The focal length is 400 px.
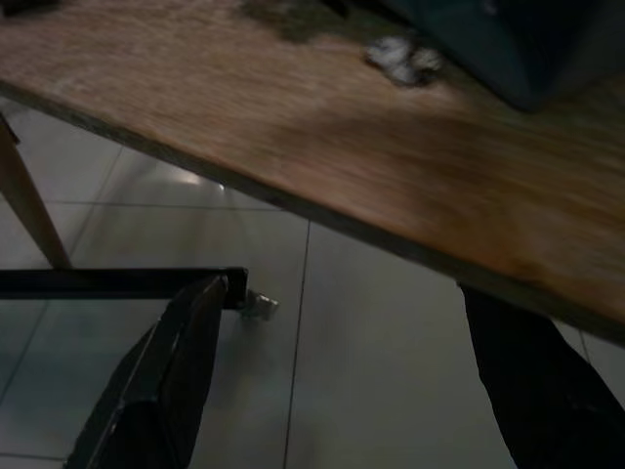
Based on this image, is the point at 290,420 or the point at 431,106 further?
the point at 290,420

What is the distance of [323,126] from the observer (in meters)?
0.124

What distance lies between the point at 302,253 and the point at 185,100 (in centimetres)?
76.4

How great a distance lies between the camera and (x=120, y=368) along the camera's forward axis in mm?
77

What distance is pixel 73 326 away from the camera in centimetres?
85.6

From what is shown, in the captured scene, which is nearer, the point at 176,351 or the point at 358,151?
the point at 176,351

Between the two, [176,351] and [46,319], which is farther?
[46,319]

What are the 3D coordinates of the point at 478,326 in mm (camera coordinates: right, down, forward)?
(41, 23, 98)

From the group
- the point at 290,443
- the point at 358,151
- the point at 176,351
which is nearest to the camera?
the point at 176,351

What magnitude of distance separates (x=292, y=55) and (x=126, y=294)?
75.1 cm

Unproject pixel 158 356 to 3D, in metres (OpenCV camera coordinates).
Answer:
(-0.028, 0.023, 0.073)

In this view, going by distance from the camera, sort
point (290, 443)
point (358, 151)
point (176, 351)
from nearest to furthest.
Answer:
point (176, 351) < point (358, 151) < point (290, 443)

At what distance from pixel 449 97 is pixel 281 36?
73mm

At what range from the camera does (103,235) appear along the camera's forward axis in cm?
96.8

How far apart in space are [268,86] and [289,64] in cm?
1.5

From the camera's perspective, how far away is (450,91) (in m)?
0.131

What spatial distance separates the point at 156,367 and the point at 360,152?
7.7cm

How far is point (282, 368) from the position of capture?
2.589 feet

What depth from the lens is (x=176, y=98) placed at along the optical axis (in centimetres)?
13.8

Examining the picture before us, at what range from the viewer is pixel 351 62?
14.4 centimetres

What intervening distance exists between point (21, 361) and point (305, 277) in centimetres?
61.7

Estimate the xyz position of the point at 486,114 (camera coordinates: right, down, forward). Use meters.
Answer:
(0.054, -0.037, 0.123)

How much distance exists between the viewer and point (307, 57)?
149 millimetres
